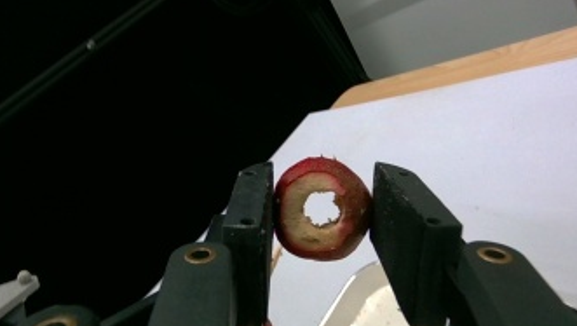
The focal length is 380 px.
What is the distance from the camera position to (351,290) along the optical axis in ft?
0.869

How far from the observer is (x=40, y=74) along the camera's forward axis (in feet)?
3.879

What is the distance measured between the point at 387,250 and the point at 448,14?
186.4 cm

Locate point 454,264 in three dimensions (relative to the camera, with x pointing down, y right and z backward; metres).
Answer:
(0.019, 0.032, -0.071)

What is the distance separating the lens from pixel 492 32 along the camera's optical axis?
1613mm

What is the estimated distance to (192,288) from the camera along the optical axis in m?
0.060

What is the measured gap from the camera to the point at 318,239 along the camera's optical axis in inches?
3.33

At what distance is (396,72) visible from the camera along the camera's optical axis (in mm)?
2040

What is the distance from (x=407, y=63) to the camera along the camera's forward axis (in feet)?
6.476

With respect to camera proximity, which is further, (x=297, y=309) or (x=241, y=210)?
(x=297, y=309)

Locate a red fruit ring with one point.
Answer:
(297, 227)

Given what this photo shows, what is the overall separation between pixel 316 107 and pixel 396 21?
574 millimetres

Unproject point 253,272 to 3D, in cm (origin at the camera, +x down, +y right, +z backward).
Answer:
(2.1, -0.7, -7.3)

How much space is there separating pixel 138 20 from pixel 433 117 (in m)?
1.252

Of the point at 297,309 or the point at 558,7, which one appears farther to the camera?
the point at 558,7

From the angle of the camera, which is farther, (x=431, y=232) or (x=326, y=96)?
(x=326, y=96)

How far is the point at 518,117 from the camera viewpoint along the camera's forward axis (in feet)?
1.038

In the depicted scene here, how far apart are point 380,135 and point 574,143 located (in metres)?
0.212
